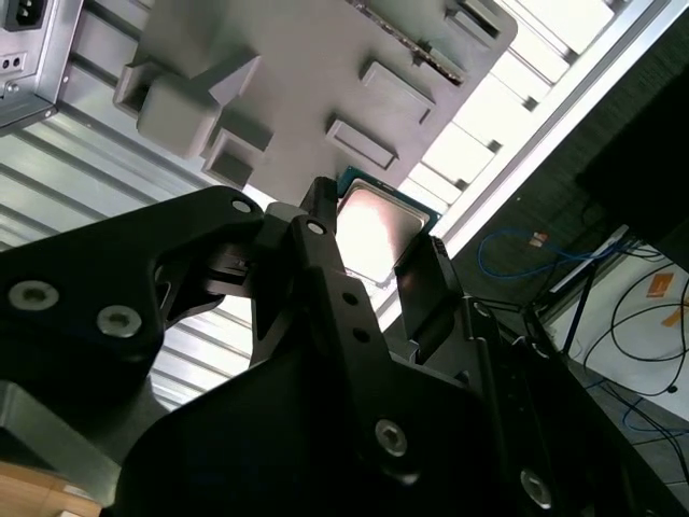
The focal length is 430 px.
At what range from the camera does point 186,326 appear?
1.466 feet

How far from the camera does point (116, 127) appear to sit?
336 millimetres

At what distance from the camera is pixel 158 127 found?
188 mm

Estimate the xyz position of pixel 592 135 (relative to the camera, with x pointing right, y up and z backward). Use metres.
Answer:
(0.700, 0.340, -1.186)

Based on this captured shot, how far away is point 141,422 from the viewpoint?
2.46 inches

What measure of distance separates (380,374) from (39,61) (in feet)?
1.16

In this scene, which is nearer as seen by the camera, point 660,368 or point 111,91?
point 111,91

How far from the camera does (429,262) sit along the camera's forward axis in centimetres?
14.3

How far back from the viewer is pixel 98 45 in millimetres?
304

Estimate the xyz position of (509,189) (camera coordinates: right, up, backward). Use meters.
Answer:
(0.141, 0.057, -0.360)

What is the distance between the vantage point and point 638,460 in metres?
0.09

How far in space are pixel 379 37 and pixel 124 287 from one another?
0.915 ft

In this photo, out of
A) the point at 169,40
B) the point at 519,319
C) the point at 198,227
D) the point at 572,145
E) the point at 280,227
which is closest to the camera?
the point at 198,227

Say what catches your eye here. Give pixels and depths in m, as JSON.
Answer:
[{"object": "grey parts fixture", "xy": [303, 75], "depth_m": 0.307}, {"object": "cpu", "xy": [377, 231], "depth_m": 0.149}]

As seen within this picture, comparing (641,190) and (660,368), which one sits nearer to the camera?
(641,190)

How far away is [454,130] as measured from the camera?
33.5 centimetres

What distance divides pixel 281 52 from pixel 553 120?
213 millimetres

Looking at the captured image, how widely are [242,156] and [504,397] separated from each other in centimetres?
29.9
